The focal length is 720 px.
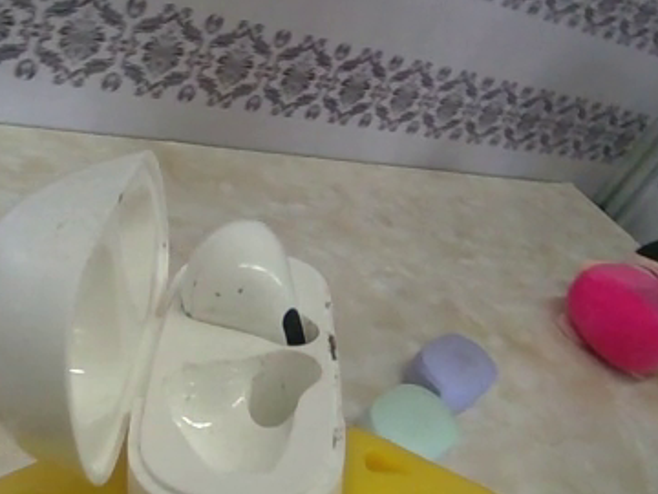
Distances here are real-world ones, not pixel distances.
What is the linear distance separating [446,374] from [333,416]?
36.8 cm

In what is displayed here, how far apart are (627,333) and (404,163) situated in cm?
25.1

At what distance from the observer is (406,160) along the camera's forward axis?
701 mm

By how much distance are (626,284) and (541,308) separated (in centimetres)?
6.7

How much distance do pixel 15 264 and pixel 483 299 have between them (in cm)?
53.2

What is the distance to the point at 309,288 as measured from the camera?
91mm

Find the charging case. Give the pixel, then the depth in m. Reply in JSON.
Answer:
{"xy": [231, 471], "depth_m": 0.067}

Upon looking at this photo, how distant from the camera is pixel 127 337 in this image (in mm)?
75

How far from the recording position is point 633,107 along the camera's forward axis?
84.1 cm

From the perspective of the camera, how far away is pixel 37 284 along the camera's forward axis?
60 mm

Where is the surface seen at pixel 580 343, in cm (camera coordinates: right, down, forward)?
(19.0, 7.3, 58.7)

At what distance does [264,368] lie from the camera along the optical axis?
0.077m

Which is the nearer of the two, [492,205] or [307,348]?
[307,348]

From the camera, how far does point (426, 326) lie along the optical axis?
1.655 ft

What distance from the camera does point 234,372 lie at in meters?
0.076

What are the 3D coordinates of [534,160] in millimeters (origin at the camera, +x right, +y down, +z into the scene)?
(220, -95, 814)

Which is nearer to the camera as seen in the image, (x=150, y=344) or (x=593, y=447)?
(x=150, y=344)

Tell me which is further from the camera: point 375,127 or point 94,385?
point 375,127
